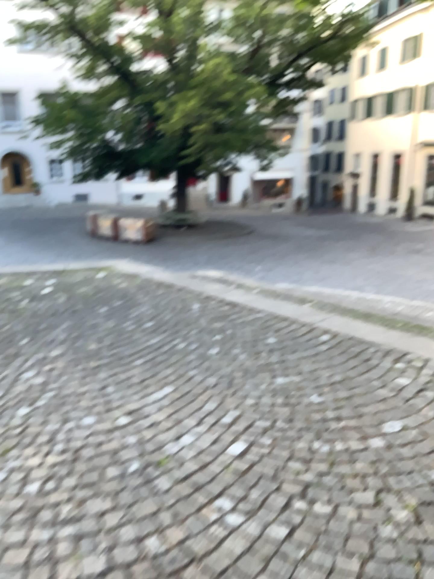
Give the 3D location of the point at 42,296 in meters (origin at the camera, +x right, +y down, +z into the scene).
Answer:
(-1.67, 0.13, 4.72)

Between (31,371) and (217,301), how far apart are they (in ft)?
6.15

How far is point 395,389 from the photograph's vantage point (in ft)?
9.13

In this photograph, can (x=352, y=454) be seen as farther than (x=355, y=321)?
No

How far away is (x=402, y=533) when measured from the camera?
1.70 m

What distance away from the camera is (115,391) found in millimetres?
2869

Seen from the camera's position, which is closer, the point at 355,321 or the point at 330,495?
the point at 330,495

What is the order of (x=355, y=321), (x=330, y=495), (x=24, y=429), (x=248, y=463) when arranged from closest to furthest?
(x=330, y=495), (x=248, y=463), (x=24, y=429), (x=355, y=321)

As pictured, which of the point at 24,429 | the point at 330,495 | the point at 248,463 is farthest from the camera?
the point at 24,429

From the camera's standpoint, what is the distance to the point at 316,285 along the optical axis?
4.60m

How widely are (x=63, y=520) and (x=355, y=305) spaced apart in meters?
3.09

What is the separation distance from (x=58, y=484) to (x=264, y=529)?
88 cm

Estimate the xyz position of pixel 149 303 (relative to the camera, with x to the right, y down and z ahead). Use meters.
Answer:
(-0.62, 0.18, 4.52)

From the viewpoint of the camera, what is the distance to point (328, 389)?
9.20ft

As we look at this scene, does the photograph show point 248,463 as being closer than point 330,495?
No

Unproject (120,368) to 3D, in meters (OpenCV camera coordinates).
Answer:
(-0.63, 0.56, 3.18)

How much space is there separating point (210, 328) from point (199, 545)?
90.7 inches

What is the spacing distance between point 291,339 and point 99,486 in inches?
76.6

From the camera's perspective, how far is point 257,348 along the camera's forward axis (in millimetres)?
3445

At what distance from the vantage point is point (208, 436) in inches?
92.6

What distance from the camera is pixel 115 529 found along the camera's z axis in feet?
5.71

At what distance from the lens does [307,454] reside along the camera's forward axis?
7.12ft

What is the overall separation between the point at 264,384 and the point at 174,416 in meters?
0.61
